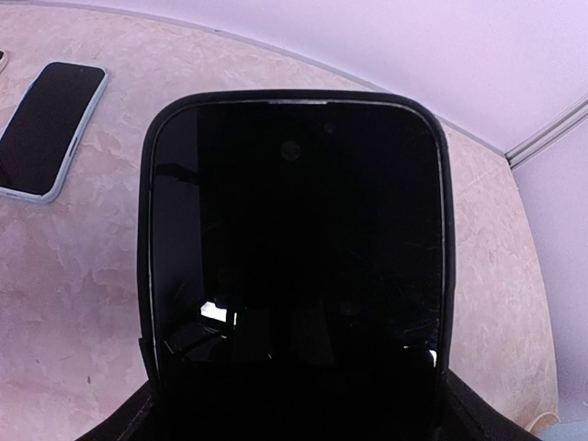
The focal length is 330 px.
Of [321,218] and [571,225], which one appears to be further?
[571,225]

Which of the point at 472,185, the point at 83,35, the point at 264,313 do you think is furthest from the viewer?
the point at 472,185

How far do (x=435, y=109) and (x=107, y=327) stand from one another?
575 millimetres

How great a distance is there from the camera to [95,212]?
21.6 centimetres

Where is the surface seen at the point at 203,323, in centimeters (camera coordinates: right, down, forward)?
(-2.1, 2.3, 6.9)

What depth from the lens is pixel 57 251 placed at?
192 millimetres

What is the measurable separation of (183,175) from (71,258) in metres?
0.188

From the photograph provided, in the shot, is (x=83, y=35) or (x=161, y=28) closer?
(x=83, y=35)

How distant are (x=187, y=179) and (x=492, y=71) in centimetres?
55.2

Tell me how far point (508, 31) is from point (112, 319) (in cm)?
58.9

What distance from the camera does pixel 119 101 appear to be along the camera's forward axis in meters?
0.263

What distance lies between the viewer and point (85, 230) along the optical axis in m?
0.208

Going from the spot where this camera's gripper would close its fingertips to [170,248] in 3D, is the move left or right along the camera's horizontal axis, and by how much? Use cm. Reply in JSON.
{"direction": "left", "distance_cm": 2.9}

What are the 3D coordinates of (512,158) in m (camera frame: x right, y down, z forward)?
(0.493, -0.142, 0.615)

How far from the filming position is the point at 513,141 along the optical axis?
58.1 cm

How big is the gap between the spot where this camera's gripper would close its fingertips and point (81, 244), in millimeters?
194

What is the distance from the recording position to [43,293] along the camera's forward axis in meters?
0.176

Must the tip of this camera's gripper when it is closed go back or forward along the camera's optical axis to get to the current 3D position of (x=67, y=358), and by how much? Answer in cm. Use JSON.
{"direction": "forward", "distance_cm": 7.2}

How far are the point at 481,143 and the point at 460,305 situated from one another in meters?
0.403

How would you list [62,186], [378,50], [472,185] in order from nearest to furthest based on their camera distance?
[62,186]
[378,50]
[472,185]

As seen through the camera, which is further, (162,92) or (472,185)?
(472,185)

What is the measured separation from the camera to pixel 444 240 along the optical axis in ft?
0.237

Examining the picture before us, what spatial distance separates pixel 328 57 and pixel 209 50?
183mm

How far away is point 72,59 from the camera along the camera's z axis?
0.257 metres

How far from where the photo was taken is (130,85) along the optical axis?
274 mm

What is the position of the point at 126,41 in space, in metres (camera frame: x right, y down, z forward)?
(-0.192, -0.204, 0.295)

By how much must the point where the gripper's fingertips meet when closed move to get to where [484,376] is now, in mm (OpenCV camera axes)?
(222, 132, 214)
